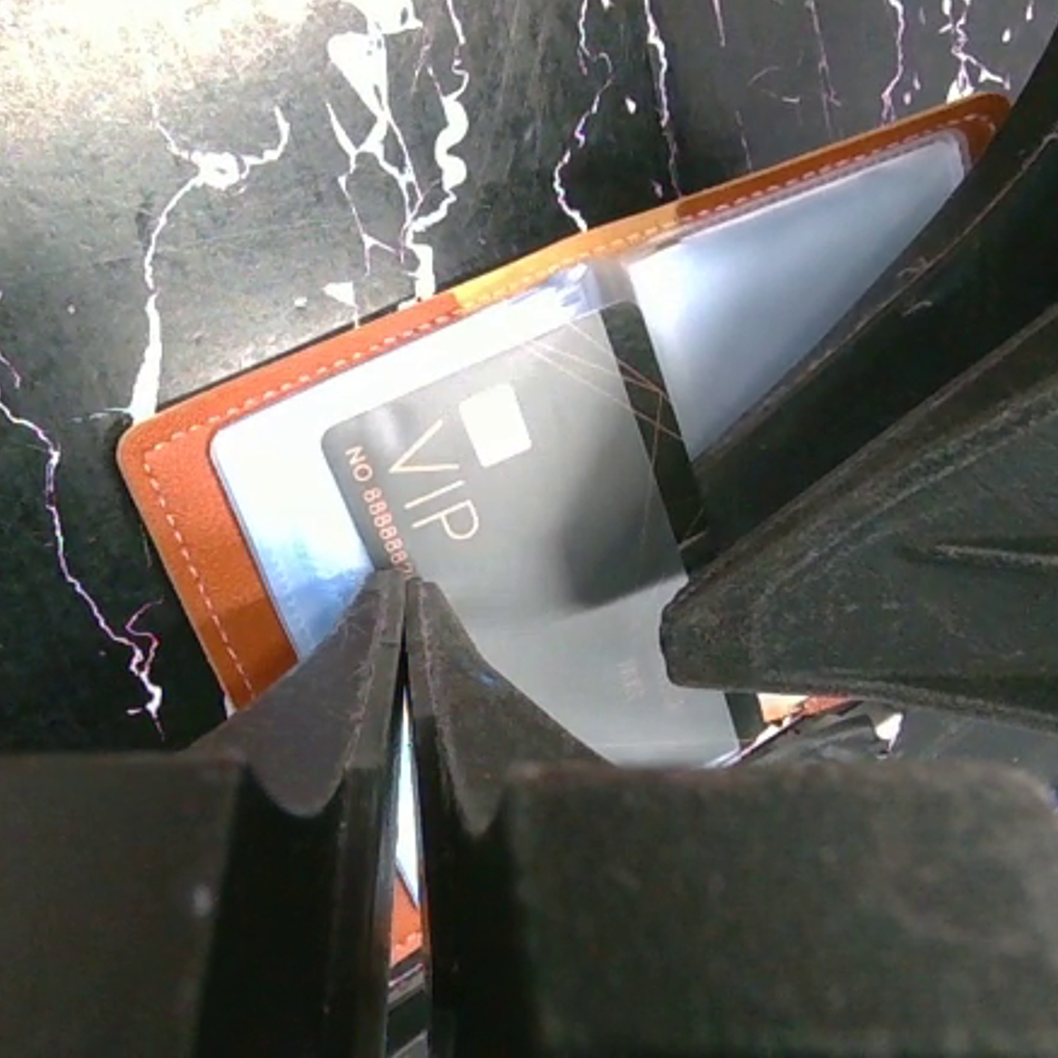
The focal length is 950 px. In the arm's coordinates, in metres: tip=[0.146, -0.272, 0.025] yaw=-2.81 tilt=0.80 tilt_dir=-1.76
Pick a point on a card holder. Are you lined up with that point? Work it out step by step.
Card holder: at (167, 452)
Going straight down, the gripper lands at: (373, 582)
Error right in the image: about -0.034 m
Error up in the image: about 0.024 m
Image right, in the arm's axes = (cos(yaw), sin(yaw)) = (cos(-2.81), sin(-2.81)) = (-0.946, -0.326)
Image up, in the arm's axes = (-sin(yaw), cos(yaw)) = (0.326, -0.946)
Move = error right * image right + error up * image up = -0.034 * (-0.946, -0.326) + 0.024 * (0.326, -0.946) = (0.040, -0.012) m
New position = tip + move = (0.146, -0.272) + (0.040, -0.012) = (0.186, -0.284) m
Distance to move = sqrt(0.040^2 + (-0.012)^2) = 0.042 m
Lined up (within 0.02 m)? 0.042 >= 0.02, so no
